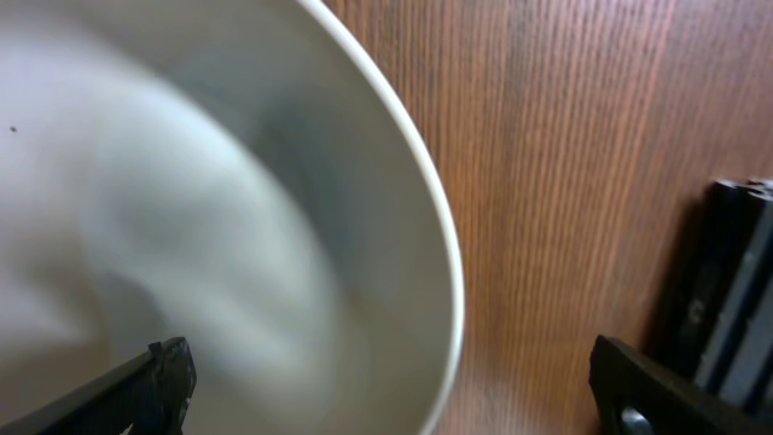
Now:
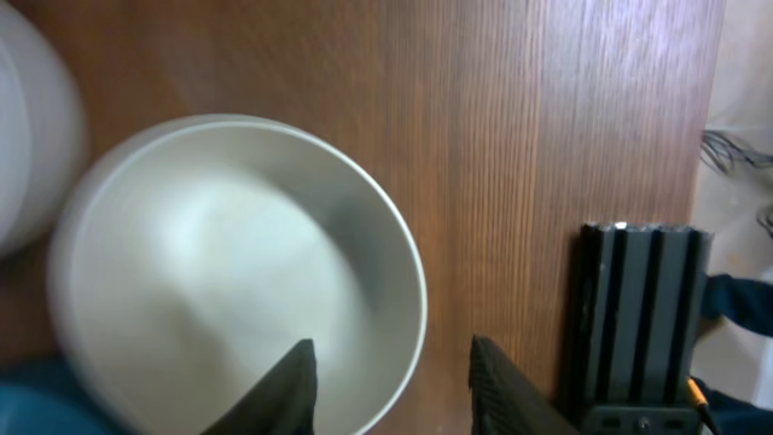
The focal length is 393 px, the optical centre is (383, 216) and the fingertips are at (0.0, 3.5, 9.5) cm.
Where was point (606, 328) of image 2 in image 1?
[730, 341]
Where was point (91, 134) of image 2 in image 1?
out of view
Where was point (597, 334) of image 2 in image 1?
[714, 350]
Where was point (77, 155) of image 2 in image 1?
out of view
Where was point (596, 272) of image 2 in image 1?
[734, 263]
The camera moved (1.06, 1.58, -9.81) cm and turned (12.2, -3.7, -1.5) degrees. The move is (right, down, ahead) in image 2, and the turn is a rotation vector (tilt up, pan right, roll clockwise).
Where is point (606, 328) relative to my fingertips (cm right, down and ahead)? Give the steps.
Same point in image 1: (730, 341)
Lens distortion: small
Corrected for the turn = (730, 341) rotated by (-12.2, 3.7, 1.5) degrees = (814, 466)
Parallax in x = 814 − 606 = 208 px
Pixels from centre = 814 − 383 = 431 px
Depth = (focal length × move right − pixels from centre × move ahead) / parallax = (393 × 1.06 − 431 × (-9.81)) / 208 = (416.58 − (-4228.11)) / 208 = 4644.69 / 208 = 22.3 cm
Right of the camera ≈ 12.8 cm
Down from the camera ≈ 6.4 cm
Offset = (right, down, depth) − fingertips = (12.8, 6.4, 22.3) − (0.0, 3.5, 9.5) = (12.8, 2.9, 12.8) cm
Would closing now pinch that exact spot? no
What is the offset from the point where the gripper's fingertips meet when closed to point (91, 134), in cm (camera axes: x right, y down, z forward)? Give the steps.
Same point in image 1: out of view, so can't triangulate
Depth by eye ≈ 23.0 cm
Right of the camera ≈ -17.3 cm
Down from the camera ≈ -4.8 cm
Offset = (right, down, depth) − fingertips = (-17.3, -4.8, 23.0) − (0.0, 3.5, 9.5) = (-17.3, -8.3, 13.5) cm
Would closing now pinch that exact spot? no
